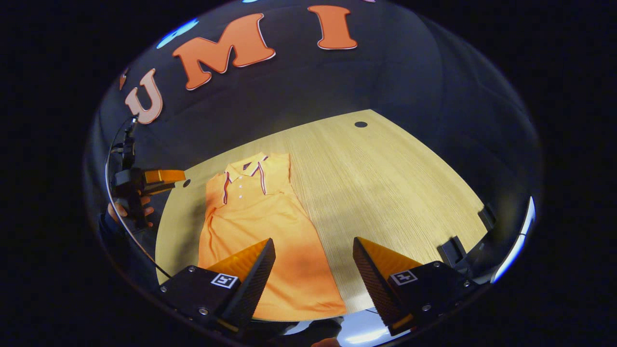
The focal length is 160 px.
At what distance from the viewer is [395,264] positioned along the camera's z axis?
82 millimetres

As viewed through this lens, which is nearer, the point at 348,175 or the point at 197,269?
the point at 197,269

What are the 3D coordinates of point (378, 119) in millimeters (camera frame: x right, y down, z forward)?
(296, -281, 579)

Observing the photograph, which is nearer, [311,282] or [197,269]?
[197,269]

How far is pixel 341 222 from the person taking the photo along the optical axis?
12.12 inches

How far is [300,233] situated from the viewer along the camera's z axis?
0.999 feet

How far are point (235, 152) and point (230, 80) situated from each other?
36.0 centimetres

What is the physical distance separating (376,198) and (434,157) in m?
0.264

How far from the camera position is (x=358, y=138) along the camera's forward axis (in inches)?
20.07

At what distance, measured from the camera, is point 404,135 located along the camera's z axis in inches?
18.52

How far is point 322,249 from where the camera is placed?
27.0 centimetres

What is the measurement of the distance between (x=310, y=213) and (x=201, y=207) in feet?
1.253

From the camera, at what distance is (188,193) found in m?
0.505

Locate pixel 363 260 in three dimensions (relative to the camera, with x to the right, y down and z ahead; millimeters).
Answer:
(44, 77, 106)

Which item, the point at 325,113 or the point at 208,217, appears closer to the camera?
the point at 208,217

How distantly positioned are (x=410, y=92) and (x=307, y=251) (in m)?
0.745

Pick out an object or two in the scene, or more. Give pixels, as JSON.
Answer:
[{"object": "black clamp", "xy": [453, 250]}]

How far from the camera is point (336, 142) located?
0.518 meters
